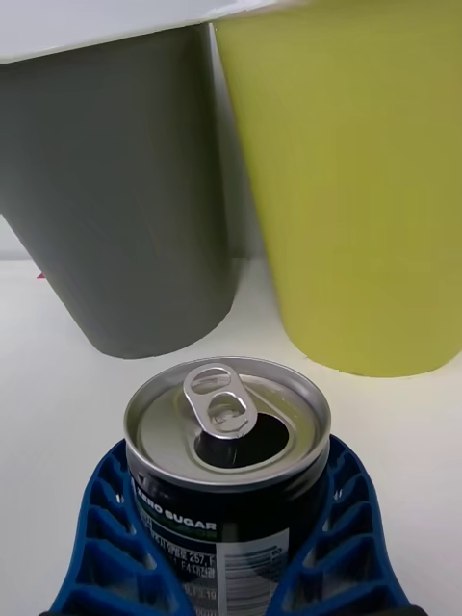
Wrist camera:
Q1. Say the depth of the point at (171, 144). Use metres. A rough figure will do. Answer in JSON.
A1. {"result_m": 0.24}

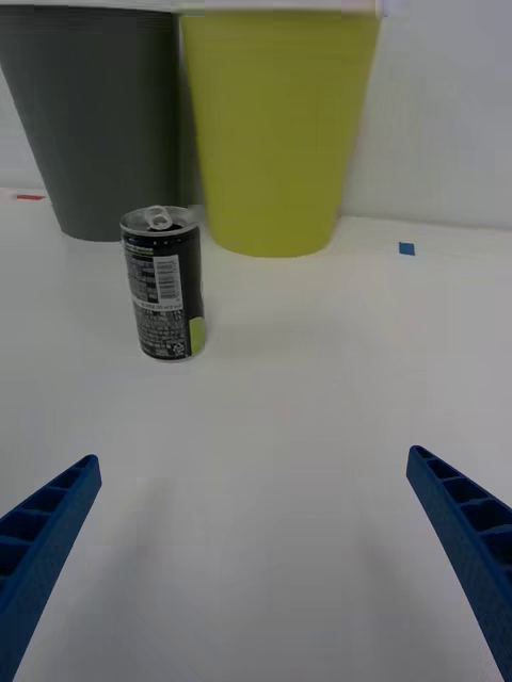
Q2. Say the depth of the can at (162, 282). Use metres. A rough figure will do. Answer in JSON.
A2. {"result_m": 0.28}

